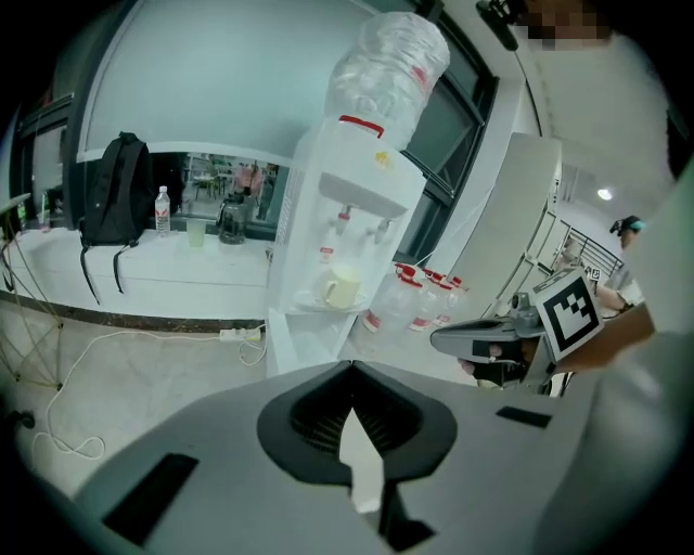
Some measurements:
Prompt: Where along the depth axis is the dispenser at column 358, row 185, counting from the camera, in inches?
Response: Roughly 12.1 inches.

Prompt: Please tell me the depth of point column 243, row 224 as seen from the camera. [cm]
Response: I'd estimate 62.3 centimeters.

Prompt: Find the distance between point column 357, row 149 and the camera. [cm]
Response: That's 26.2 centimeters.

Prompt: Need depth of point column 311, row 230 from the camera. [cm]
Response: Roughly 35.1 centimeters from the viewpoint.

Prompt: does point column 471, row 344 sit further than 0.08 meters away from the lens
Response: yep

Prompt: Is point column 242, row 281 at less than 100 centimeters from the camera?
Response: yep

